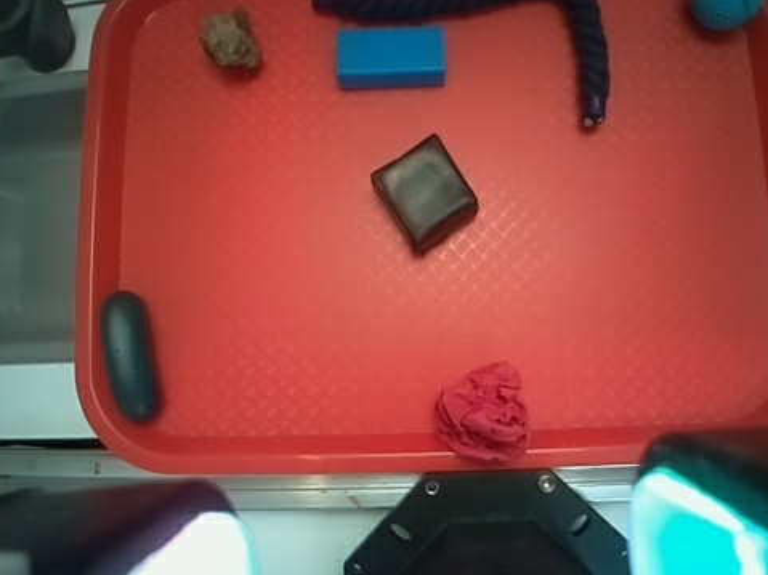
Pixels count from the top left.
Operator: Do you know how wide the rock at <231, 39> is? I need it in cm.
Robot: 2.7 cm
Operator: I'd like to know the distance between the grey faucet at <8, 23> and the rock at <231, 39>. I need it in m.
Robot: 0.132 m
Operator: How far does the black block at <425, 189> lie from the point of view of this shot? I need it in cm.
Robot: 26.4 cm
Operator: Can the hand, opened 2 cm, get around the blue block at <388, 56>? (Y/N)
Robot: N
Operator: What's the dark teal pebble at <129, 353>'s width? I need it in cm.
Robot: 2.3 cm
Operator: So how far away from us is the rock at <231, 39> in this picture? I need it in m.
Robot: 0.271 m
